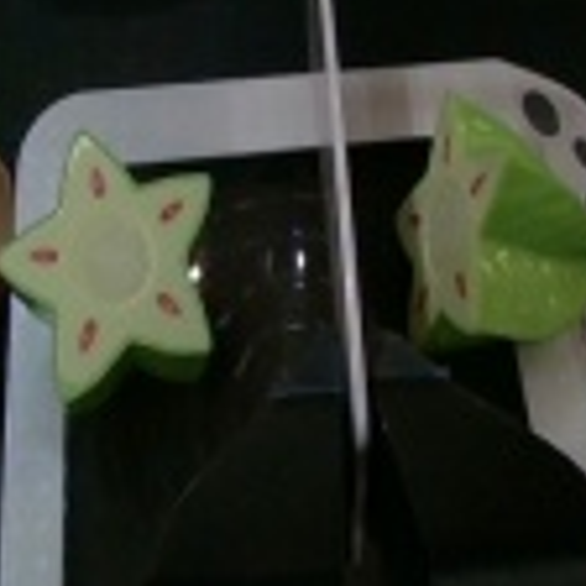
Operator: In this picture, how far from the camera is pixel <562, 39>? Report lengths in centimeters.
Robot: 29.2 centimeters
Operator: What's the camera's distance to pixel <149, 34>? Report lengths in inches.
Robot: 11.4 inches
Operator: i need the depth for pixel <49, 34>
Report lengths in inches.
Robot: 11.3 inches
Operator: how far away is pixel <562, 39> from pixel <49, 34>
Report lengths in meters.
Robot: 0.184 meters
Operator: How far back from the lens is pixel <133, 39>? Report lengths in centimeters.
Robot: 28.7 centimeters
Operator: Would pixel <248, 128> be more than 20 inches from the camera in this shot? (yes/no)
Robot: No
